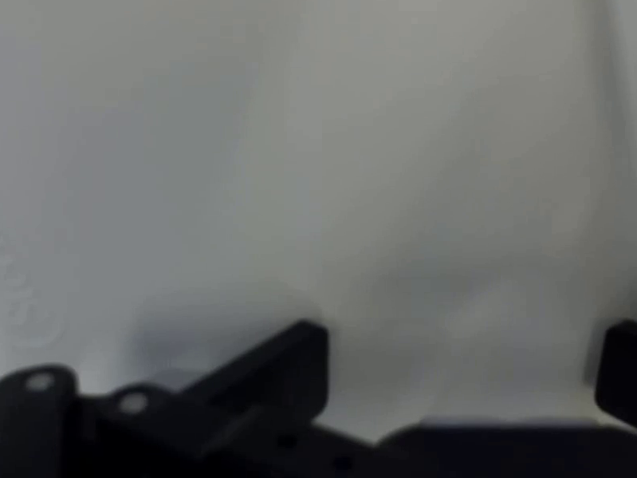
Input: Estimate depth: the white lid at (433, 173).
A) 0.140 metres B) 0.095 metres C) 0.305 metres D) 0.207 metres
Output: A)
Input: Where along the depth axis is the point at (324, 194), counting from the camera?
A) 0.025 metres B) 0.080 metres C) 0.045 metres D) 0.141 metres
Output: D)
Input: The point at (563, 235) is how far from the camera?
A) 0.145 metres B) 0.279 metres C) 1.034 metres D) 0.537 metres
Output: A)
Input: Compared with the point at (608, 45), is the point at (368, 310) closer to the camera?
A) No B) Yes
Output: A)
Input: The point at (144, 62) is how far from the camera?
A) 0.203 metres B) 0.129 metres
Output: B)
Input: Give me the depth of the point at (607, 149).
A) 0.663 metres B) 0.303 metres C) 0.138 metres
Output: C)
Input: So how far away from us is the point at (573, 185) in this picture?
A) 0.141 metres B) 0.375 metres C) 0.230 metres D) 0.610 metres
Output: A)
